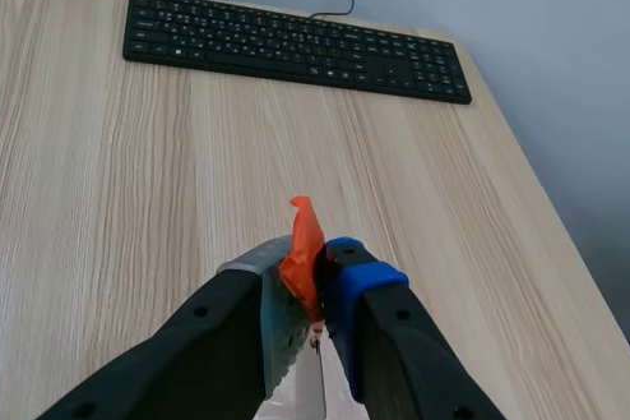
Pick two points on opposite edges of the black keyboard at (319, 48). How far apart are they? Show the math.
Actual size ≈ 41.4 cm
Opposite edges: (125, 23), (461, 67)
Apparent size = √((461 − 125)² + (67 − 23)²) = 339 px
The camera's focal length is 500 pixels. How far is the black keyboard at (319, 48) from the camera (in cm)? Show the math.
Distance from the camera = focal length × actual size / apparent size = 500 × 41.4 / 339 = 61.1 cm
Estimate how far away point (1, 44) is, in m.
0.485
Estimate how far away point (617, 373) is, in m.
0.463
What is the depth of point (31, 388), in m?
0.319
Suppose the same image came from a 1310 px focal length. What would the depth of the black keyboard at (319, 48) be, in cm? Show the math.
Distance from the camera = focal length × actual size / apparent size = 1310 × 41.4 / 339 = 160.0 cm
